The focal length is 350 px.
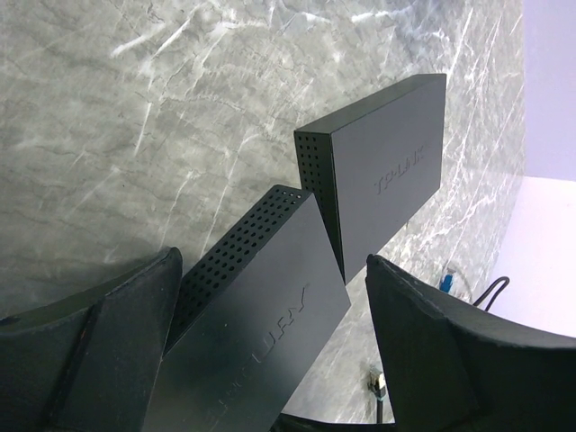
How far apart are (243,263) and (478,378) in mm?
103

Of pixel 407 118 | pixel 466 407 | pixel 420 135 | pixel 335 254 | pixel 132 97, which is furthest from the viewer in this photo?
pixel 420 135

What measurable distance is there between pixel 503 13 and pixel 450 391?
1.722ft

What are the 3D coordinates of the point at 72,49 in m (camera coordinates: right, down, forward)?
(-0.067, -0.052, 0.108)

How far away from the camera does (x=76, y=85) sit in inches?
4.37

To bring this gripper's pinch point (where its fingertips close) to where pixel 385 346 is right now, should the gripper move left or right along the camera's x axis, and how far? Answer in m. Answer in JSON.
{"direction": "right", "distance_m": 0.039}

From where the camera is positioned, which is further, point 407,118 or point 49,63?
point 407,118

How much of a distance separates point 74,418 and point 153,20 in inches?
4.90

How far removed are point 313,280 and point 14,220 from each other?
0.436 feet

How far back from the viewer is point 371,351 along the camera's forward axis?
349mm

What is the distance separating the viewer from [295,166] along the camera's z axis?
0.658 ft

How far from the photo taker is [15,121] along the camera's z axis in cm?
10.2

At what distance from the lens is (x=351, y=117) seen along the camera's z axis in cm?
19.4

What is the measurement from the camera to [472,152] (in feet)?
1.523

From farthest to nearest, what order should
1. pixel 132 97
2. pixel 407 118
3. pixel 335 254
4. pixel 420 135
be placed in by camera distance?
pixel 420 135
pixel 407 118
pixel 335 254
pixel 132 97

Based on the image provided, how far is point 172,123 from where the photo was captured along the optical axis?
139mm

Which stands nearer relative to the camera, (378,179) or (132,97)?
(132,97)

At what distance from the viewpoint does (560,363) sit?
4.6 centimetres

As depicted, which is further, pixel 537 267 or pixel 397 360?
pixel 537 267

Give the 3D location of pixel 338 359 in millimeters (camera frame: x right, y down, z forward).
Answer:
(44, 120, 298)

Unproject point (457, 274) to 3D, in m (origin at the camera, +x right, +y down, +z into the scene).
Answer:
(0.269, 0.089, 0.552)

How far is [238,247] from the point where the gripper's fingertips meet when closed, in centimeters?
1.9

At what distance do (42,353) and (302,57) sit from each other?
0.565 ft

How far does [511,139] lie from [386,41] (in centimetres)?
52.9

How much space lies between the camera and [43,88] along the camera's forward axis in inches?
4.14

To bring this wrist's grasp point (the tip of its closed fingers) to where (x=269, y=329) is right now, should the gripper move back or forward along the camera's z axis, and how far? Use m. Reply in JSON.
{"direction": "forward", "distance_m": 0.022}

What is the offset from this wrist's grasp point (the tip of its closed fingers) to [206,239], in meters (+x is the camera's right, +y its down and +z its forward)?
(-0.031, -0.008, 0.015)
